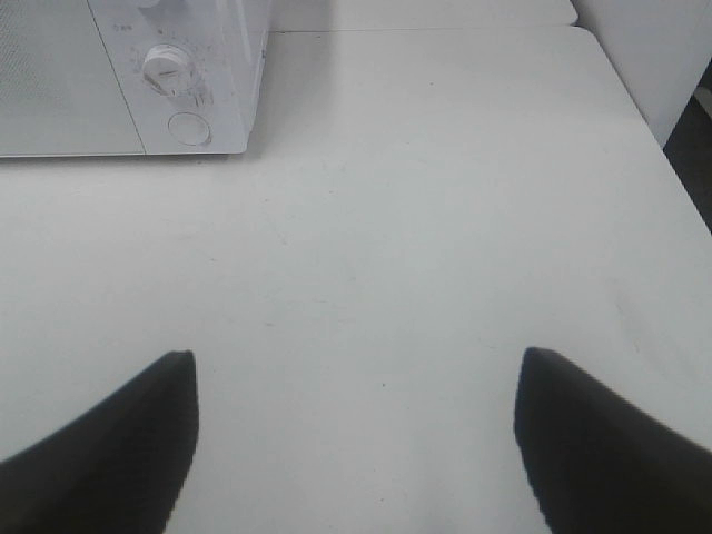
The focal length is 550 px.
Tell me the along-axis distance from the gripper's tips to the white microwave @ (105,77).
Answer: I'd say 0.376 m.
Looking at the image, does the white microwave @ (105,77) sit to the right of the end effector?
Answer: No.
